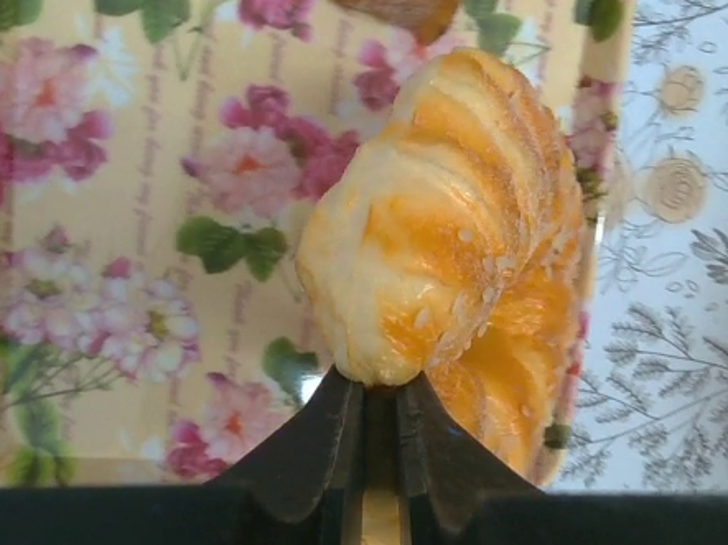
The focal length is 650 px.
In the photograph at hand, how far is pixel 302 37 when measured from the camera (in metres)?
0.222

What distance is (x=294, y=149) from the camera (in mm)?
226

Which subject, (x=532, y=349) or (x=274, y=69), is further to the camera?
(x=274, y=69)

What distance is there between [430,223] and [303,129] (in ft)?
0.358

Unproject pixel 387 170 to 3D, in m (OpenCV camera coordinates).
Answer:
(0.005, -0.021, 0.134)

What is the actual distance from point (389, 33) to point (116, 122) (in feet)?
0.317

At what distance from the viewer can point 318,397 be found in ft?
0.377

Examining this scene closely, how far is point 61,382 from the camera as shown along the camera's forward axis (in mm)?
222

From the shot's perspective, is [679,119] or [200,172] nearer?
[200,172]

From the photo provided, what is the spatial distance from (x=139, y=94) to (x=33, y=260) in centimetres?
6.5

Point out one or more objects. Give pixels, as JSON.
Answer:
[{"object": "glazed ring donut", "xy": [450, 242]}]

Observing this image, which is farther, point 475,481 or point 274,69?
point 274,69

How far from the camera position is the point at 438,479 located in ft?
0.258

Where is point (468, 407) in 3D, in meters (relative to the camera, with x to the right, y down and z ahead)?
(0.024, 0.031, 0.147)

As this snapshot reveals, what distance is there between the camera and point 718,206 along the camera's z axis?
26.5 centimetres

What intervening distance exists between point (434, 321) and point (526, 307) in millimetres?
64

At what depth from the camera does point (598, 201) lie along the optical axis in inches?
9.90

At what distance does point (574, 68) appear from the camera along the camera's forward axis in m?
0.242
